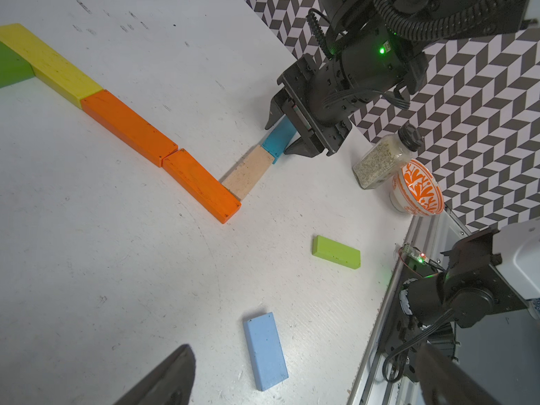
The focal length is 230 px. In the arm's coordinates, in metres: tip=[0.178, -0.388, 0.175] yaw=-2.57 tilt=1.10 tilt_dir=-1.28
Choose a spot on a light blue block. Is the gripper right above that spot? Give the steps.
Light blue block: at (267, 360)
Where the gripper would land: (210, 360)
Offset right in the picture: about 0.050 m
Offset up in the picture: about 0.001 m
Picture right, in the arm's axes = (cos(yaw), sin(yaw)) = (cos(-2.57), sin(-2.57)) = (-0.841, -0.541)
Picture up, in the arm's axes = (-sin(yaw), cos(yaw)) = (0.541, -0.841)
Move = offset right * picture right + offset up * picture up = 0.050 * (-0.841, -0.541) + 0.001 * (0.541, -0.841) = (-0.042, -0.028) m
Goal = tip + move = (0.178, -0.388) + (-0.042, -0.028) = (0.136, -0.416) m
Length of the move = sqrt((-0.042)^2 + (-0.028)^2) = 0.050 m
Lined up (within 0.02 m)? 0.050 >= 0.02, so no
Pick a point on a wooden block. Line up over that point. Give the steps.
Wooden block: at (56, 71)
Where the gripper would land: (210, 360)
Offset right in the picture: about -0.194 m
Offset up in the picture: about 0.223 m
Picture right, in the arm's axes = (cos(yaw), sin(yaw)) = (cos(-2.57), sin(-2.57)) = (-0.841, -0.541)
Picture up, in the arm's axes = (-sin(yaw), cos(yaw)) = (0.541, -0.841)
Move = offset right * picture right + offset up * picture up = -0.194 * (-0.841, -0.541) + 0.223 * (0.541, -0.841) = (0.284, -0.083) m
Goal = tip + move = (0.178, -0.388) + (0.284, -0.083) = (0.462, -0.471) m
Length of the move = sqrt(0.284^2 + (-0.083)^2) = 0.296 m
Already lined up (within 0.02 m)? 0.296 >= 0.02, so no
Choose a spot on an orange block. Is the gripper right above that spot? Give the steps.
Orange block: at (100, 105)
Where the gripper would land: (210, 360)
Offset right in the picture: about -0.153 m
Offset up in the picture: about 0.206 m
Picture right, in the arm's axes = (cos(yaw), sin(yaw)) = (cos(-2.57), sin(-2.57)) = (-0.841, -0.541)
Picture up, in the arm's axes = (-sin(yaw), cos(yaw)) = (0.541, -0.841)
Move = offset right * picture right + offset up * picture up = -0.153 * (-0.841, -0.541) + 0.206 * (0.541, -0.841) = (0.240, -0.090) m
Goal = tip + move = (0.178, -0.388) + (0.240, -0.090) = (0.418, -0.478) m
Length of the move = sqrt(0.240^2 + (-0.090)^2) = 0.256 m
Lined up (within 0.02 m)? 0.256 >= 0.02, so no
